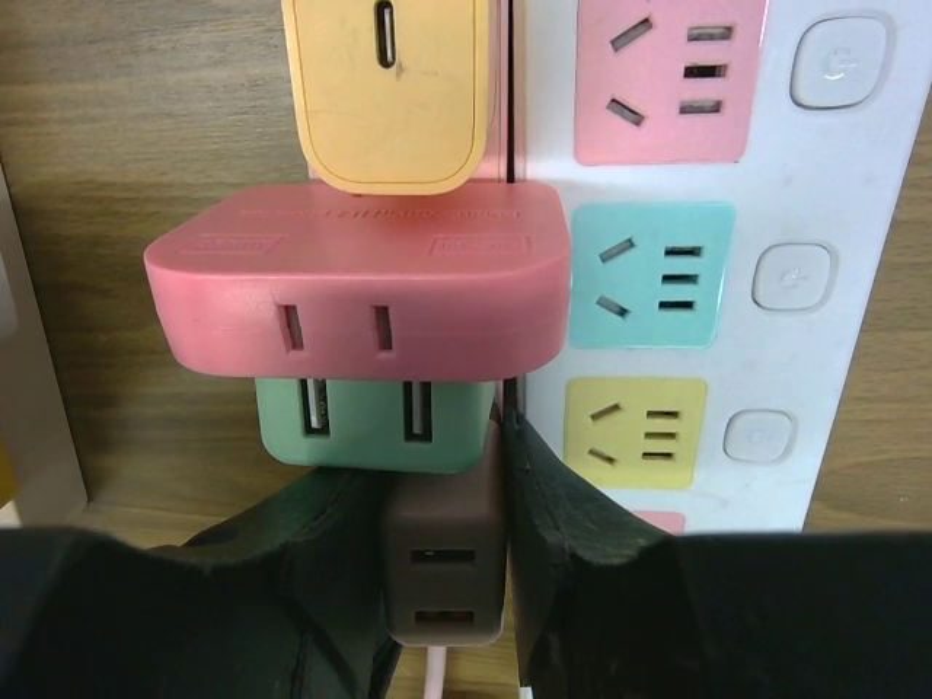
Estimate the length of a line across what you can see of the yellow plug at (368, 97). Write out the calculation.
Real size ≈ 3.1 cm
Edge pixels: (294, 97), (488, 97)
Apparent size = 488 - 294 = 194 px
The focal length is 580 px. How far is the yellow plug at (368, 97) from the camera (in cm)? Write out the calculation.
Depth = focal length × real size / apparent size = 580 × 3.1 / 194 = 9.3 cm
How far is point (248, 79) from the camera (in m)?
0.141
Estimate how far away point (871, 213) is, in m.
0.137
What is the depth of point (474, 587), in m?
0.110
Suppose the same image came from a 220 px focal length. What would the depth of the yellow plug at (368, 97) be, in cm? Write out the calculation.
Depth = focal length × real size / apparent size = 220 × 3.1 / 194 = 3.5 cm
